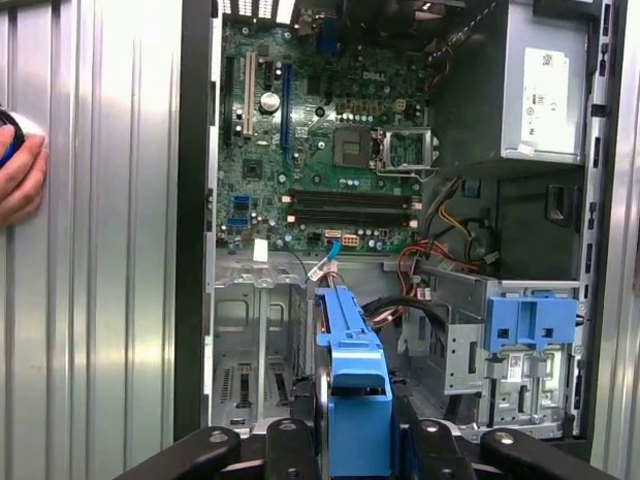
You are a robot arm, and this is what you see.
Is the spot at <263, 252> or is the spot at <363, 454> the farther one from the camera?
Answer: The spot at <263, 252>.
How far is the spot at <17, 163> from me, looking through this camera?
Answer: About 15.7 in.
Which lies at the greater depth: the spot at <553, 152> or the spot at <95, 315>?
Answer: The spot at <95, 315>.
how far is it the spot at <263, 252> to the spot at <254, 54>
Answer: About 8.5 in.
